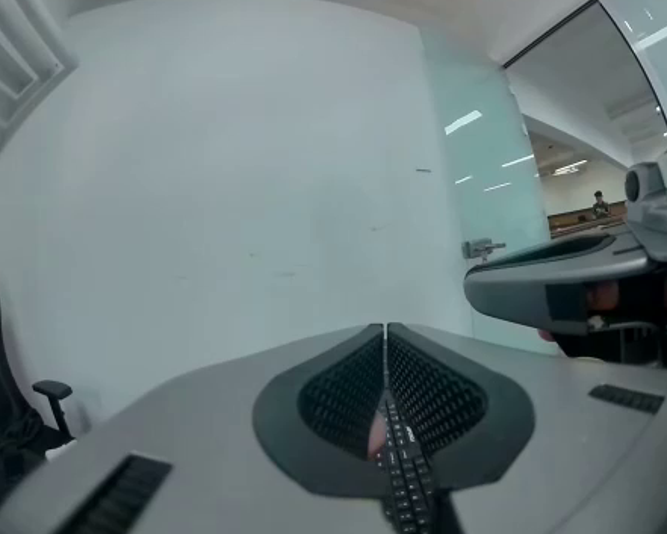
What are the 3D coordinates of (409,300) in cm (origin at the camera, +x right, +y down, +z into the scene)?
(32.4, 15.4, 97.8)

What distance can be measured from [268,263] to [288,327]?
0.246 metres

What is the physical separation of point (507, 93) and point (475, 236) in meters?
1.186

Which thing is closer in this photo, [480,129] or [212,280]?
[212,280]

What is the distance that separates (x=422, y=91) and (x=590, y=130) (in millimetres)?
3643

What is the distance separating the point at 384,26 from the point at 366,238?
1.310 meters

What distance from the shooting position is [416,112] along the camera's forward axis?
0.945m

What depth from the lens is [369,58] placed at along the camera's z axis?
2.880 feet

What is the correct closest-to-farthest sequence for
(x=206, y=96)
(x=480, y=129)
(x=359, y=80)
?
(x=206, y=96), (x=359, y=80), (x=480, y=129)

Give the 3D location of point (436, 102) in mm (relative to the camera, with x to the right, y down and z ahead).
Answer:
(532, -886, 939)

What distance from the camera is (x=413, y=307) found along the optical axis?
98.3 cm

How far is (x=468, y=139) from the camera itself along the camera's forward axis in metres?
0.978

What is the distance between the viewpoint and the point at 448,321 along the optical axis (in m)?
1.021

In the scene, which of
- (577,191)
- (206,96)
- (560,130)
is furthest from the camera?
(577,191)

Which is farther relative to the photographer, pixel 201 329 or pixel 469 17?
pixel 469 17

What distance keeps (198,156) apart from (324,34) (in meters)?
0.896

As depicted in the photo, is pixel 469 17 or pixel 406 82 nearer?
pixel 406 82

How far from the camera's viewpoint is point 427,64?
3.042 ft

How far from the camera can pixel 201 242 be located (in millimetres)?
812

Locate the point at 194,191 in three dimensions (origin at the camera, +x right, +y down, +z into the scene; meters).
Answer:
(-0.531, -0.257, 0.793)

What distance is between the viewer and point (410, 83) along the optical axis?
929 mm

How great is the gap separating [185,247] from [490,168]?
1.516 metres

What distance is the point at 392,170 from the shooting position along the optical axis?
37.00 inches
